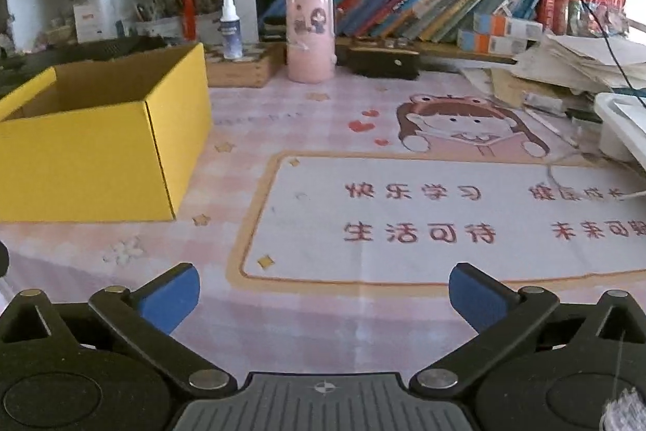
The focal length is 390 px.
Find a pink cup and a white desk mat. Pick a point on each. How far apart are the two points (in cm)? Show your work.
Pink cup: at (310, 36), depth: about 61.7 cm
White desk mat: at (455, 218), depth: about 33.7 cm
Difference in the image plane: about 30.3 cm
Depth difference = 61.7 - 33.7 = 28.0 cm
Straight-line distance = sqrt(difference in the image plane^2 + depth difference^2) = sqrt(30.3^2 + 28.0^2) = 41.3 cm
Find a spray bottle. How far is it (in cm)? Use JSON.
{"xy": [231, 26], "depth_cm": 61.3}
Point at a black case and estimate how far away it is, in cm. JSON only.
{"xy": [384, 62], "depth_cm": 66.8}
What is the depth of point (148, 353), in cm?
6.1
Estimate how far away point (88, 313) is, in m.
0.072
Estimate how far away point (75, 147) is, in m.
0.289
